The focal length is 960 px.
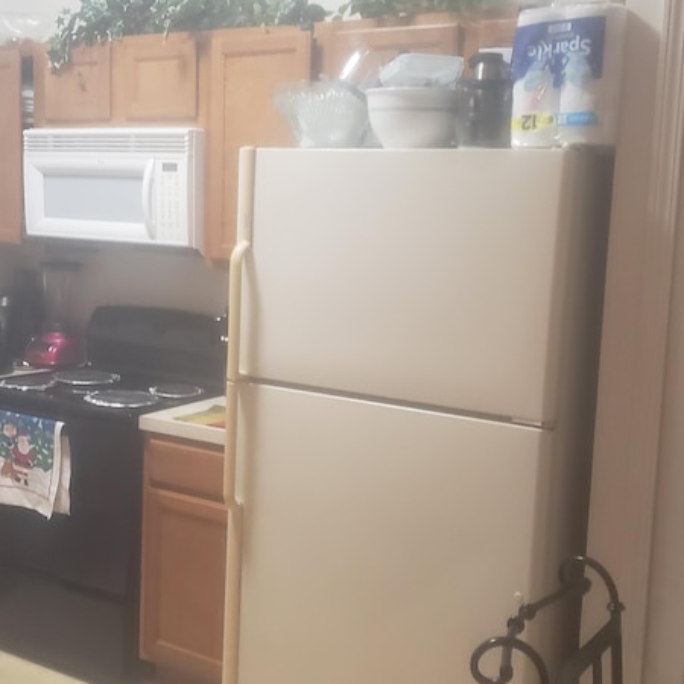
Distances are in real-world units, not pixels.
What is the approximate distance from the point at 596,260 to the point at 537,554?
2.20 feet

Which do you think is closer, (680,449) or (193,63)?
(680,449)

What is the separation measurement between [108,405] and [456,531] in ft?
3.95

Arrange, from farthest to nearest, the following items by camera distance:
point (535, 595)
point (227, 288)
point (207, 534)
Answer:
point (227, 288)
point (207, 534)
point (535, 595)

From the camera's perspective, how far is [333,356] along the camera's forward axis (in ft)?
7.35

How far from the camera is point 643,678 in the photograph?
2204 millimetres

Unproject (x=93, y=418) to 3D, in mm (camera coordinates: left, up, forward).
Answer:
(738, -228, 2823)

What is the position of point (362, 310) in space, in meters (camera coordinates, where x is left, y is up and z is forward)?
(-0.05, 0.07, 2.20)

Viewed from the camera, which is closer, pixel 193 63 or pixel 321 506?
pixel 321 506

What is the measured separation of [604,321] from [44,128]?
6.81 ft

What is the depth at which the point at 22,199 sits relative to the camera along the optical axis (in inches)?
133

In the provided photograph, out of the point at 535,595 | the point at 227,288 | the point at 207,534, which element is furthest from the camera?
the point at 227,288

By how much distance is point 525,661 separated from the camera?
2090 mm

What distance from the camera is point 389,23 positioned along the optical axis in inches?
104

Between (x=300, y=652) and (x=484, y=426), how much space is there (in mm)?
760

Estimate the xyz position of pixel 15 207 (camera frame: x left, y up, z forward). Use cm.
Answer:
(117, 48, 340)

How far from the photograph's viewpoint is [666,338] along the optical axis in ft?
6.85

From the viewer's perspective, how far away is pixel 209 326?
3.26 meters

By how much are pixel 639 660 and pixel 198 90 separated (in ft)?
6.62

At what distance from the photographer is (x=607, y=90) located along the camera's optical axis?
6.64ft

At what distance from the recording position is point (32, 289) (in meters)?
3.70

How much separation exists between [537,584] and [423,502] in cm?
30

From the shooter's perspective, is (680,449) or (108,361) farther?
(108,361)
